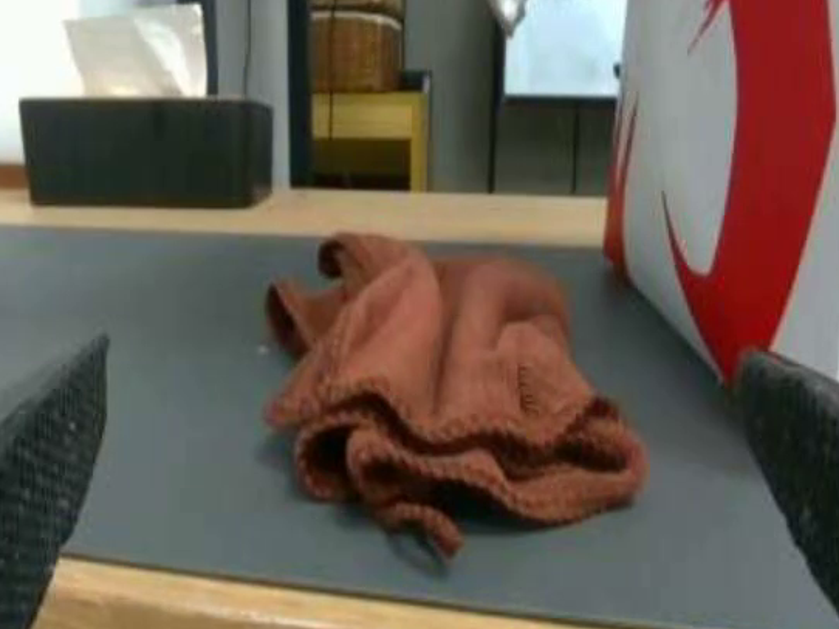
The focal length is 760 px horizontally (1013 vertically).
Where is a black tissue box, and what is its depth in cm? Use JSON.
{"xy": [92, 151], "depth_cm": 72.8}
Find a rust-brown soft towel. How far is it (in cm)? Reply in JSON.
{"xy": [438, 391], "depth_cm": 23.4}
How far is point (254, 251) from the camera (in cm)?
54.4
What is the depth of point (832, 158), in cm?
22.0
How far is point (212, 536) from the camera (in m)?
0.209
